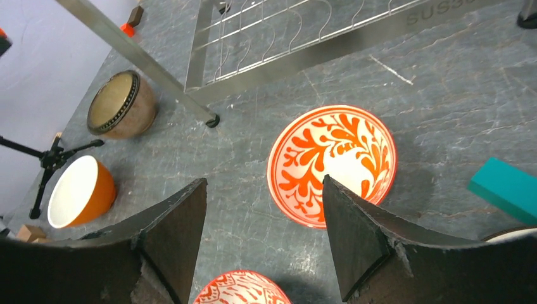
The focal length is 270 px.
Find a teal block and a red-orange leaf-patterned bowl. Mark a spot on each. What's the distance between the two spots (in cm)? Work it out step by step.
Teal block: pixel (500, 183), depth ≈ 20.1 cm
Red-orange leaf-patterned bowl: pixel (336, 142), depth ≈ 27.9 cm
Difference in the image plane ≈ 10.7 cm
Depth difference = 27.9 − 20.1 = 7.8 cm
Total distance = √(difference in the image plane² + depth difference²) = √(10.7² + 7.8²) = 13.2 cm
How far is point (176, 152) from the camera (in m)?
0.430
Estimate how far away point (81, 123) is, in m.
0.639
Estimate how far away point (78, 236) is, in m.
0.464
